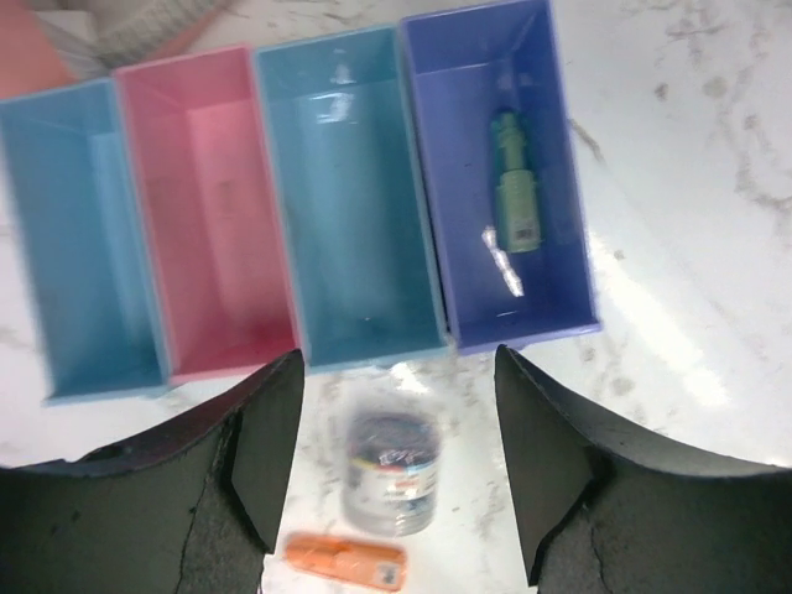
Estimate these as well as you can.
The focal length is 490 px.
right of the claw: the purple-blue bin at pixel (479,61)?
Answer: yes
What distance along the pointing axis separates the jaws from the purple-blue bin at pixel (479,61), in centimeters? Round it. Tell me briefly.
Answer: Still 22 cm.
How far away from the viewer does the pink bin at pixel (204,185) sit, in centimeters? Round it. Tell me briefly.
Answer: About 32 cm.
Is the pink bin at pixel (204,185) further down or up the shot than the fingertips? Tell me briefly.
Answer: In the shot, the pink bin at pixel (204,185) appears further up.
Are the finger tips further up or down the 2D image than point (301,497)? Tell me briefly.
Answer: In the 2D image, the finger tips appear further up.
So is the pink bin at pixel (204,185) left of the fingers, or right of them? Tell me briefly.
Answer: I'm going with left.
